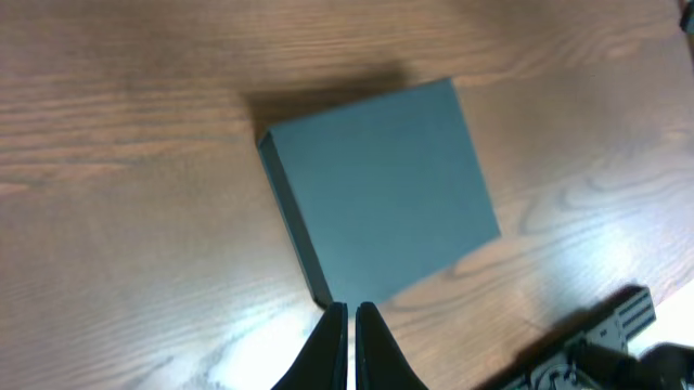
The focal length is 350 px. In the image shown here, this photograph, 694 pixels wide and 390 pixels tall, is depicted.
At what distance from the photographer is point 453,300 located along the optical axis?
0.453m

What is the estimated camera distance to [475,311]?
466 mm

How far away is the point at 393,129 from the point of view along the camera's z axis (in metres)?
0.334

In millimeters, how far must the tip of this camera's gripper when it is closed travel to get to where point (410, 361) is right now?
376

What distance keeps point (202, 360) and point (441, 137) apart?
0.320 m

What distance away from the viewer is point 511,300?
49.1cm

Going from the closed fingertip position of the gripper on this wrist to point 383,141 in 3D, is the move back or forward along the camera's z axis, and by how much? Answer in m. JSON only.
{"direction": "forward", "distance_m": 0.234}

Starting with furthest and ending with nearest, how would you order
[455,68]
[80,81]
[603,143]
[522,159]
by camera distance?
[603,143] > [522,159] > [455,68] > [80,81]

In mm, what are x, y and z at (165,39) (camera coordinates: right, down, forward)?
(-178, -151, 337)

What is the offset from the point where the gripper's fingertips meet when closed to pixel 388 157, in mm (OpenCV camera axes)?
(37, -70, 235)

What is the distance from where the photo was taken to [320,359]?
0.063 metres

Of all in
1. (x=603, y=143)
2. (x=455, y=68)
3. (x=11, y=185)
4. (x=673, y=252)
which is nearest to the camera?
(x=11, y=185)

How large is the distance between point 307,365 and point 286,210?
0.973ft

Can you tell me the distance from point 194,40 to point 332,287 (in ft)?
0.904

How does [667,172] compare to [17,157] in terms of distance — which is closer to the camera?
[17,157]

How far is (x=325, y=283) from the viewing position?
30.6 cm

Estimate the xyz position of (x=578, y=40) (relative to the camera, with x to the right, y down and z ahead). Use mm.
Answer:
(379, -258, 578)

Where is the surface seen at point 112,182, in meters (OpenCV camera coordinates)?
(-0.214, -0.012, 0.314)

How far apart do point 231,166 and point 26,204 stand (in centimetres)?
16.7

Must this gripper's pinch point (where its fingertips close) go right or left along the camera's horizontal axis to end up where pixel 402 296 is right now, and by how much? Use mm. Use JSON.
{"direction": "right", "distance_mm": 64}

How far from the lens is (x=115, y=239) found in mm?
312

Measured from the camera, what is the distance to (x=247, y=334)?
1.156 feet

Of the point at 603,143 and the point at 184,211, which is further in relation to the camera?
the point at 603,143

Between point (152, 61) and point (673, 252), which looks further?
point (673, 252)

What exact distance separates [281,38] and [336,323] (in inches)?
14.63

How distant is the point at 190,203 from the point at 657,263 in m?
0.781

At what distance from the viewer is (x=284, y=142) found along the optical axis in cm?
29.4
